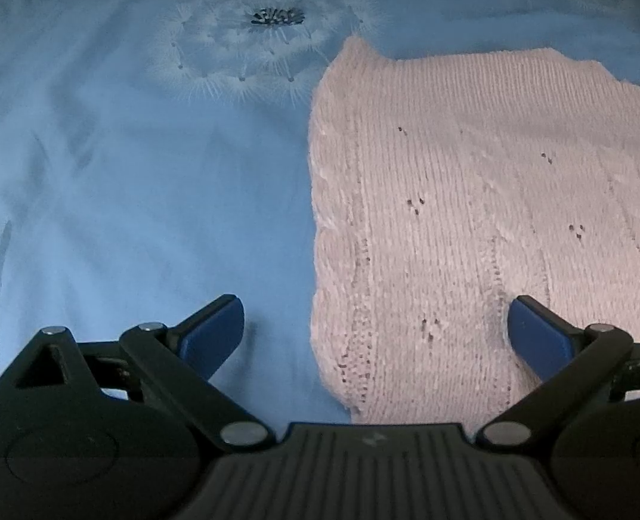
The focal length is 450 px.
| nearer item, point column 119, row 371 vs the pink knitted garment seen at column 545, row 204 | Point column 119, row 371. |
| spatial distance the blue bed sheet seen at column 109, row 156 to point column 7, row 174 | 8.1 cm. |
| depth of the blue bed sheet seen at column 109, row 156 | 23.7 cm. |
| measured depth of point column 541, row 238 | 16.9 cm. |
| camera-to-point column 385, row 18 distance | 30.8 cm. |
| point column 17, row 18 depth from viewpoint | 35.0 cm. |
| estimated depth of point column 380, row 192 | 17.8 cm. |
